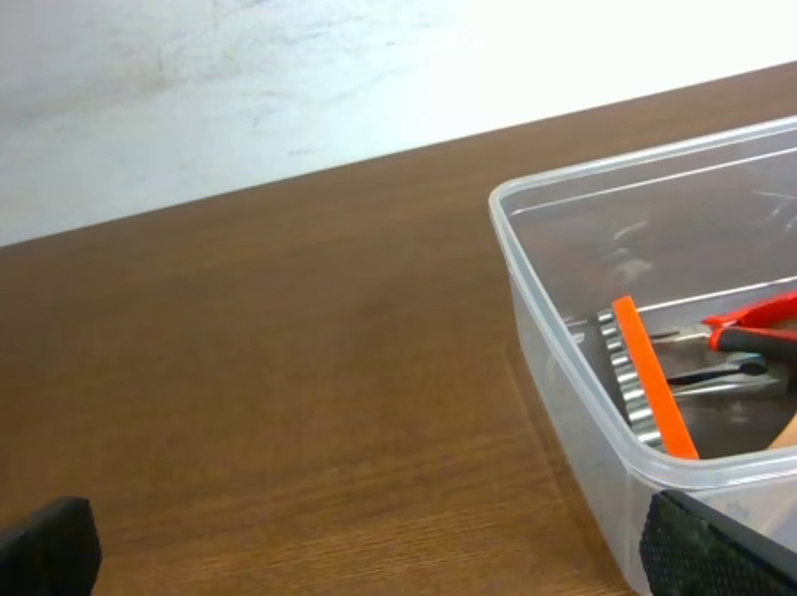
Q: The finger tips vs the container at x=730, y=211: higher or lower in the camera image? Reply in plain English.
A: In the camera image, the finger tips appear lower than the container at x=730, y=211.
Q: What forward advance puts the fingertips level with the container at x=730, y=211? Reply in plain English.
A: To be level with the container at x=730, y=211, the gripper must still advance 9 inches.
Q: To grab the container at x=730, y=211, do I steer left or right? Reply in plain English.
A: To line up with the container at x=730, y=211, the gripper must shift right.
